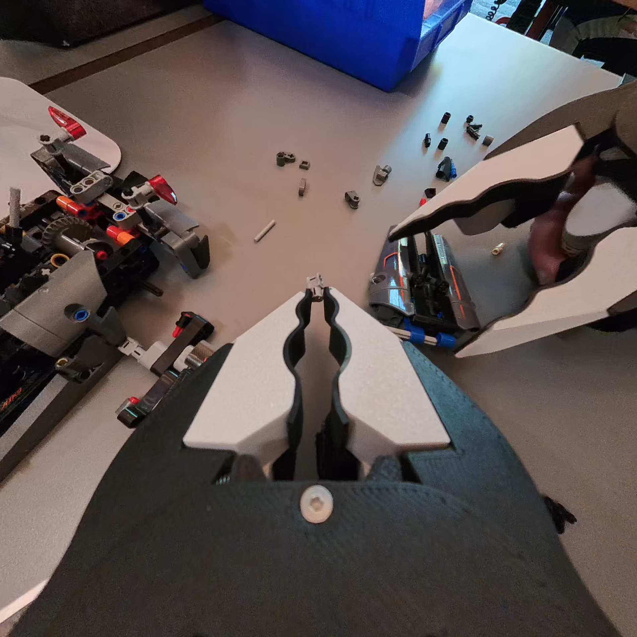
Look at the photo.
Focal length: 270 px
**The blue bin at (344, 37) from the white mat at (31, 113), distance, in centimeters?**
Around 30 cm, point to point.

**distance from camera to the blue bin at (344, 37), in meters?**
Approximately 0.28 m.

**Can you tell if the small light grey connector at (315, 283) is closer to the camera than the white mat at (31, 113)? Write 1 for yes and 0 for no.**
1

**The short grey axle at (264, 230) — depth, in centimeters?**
I'd say 20 cm.

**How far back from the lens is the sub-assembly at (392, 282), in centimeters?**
Around 17 cm.

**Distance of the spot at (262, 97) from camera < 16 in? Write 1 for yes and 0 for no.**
1

